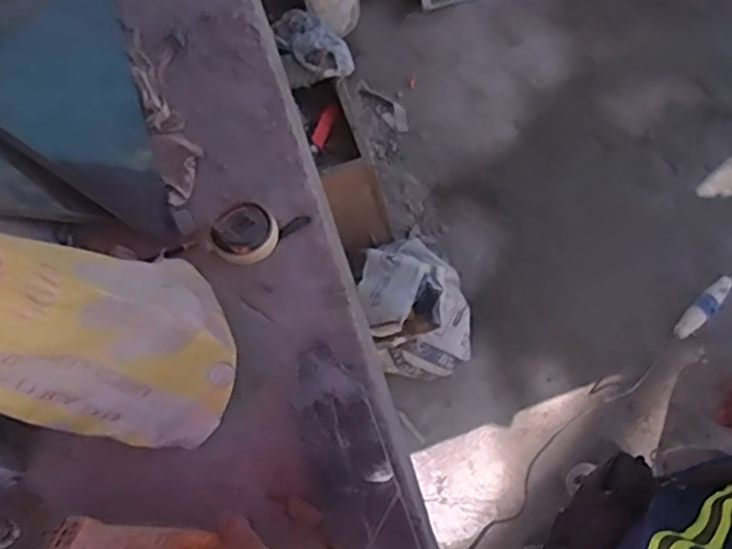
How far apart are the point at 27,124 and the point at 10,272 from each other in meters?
0.40

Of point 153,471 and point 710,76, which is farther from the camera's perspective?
point 710,76

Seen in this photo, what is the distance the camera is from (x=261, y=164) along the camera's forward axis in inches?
37.09

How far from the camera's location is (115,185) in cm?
93.1

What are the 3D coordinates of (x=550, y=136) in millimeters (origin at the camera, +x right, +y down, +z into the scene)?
(494, -365, 1778)

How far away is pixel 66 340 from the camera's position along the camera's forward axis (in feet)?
2.13

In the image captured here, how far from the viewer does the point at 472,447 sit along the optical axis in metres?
1.47

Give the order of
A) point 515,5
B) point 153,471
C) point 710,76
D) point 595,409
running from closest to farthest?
point 153,471, point 595,409, point 710,76, point 515,5

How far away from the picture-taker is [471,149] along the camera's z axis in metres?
1.79

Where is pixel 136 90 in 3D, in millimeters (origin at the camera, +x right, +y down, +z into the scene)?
(-314, -252, 1028)

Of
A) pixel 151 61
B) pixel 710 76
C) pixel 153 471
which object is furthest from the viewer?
pixel 710 76

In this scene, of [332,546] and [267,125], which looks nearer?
[332,546]

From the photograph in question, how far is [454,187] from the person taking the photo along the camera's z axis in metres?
1.75

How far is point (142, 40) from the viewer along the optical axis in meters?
1.07

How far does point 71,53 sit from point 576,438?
46.12 inches

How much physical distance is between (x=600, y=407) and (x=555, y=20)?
1.11m

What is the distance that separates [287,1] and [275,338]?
101.3cm

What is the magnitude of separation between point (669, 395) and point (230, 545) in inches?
45.27

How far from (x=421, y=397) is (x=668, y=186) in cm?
84.2

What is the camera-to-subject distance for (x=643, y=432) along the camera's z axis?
143.5cm

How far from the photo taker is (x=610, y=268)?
1.62 m

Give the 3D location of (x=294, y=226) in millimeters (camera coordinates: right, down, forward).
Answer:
(-89, -59, 903)

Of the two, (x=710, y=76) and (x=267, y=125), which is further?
(x=710, y=76)
